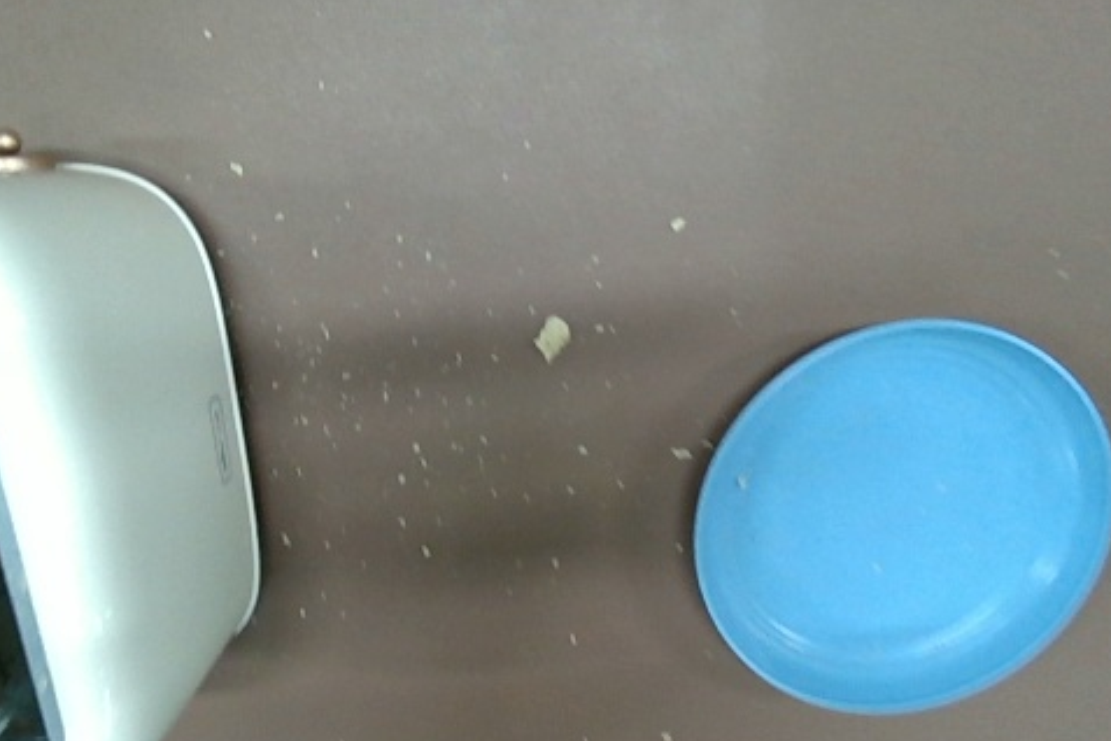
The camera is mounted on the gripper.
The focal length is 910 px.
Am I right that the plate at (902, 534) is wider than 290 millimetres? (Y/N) N
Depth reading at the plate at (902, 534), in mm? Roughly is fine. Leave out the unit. 447
